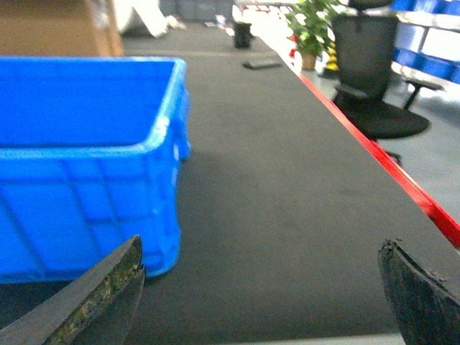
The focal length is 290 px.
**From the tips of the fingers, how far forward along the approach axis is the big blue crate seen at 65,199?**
132 millimetres.

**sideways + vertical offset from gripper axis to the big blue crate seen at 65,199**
Left: 162 millimetres and down: 74 millimetres.

